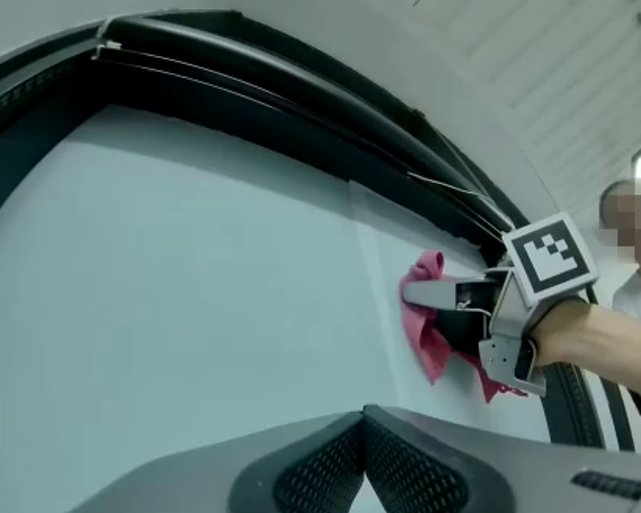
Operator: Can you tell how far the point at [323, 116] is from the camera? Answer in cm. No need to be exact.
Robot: 30 cm
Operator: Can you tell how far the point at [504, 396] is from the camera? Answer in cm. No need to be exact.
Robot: 26 cm
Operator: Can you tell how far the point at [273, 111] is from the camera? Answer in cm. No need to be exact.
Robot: 29 cm
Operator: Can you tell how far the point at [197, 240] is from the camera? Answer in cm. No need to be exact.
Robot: 20 cm
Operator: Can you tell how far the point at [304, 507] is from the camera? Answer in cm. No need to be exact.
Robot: 5 cm
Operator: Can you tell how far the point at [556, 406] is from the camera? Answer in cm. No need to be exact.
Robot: 26 cm
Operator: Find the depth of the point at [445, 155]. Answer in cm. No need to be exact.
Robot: 83 cm
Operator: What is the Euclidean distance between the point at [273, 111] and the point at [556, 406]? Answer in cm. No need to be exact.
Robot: 70 cm
